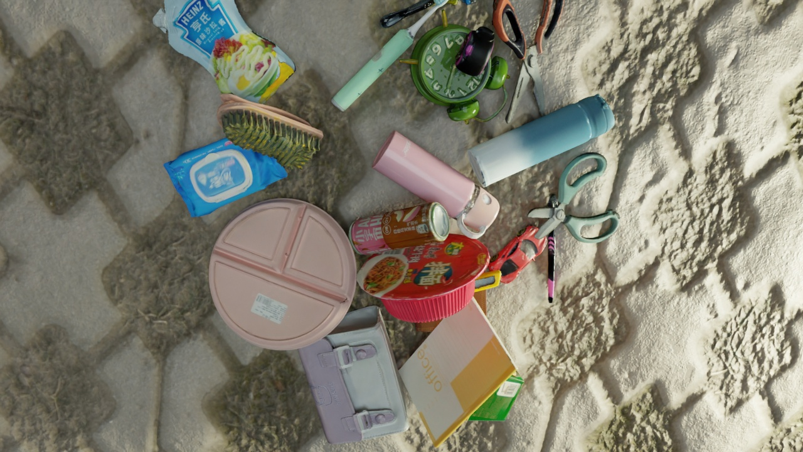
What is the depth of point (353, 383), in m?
0.88
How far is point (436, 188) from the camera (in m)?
0.83
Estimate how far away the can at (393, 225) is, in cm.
84.8
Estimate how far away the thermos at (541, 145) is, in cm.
86.6
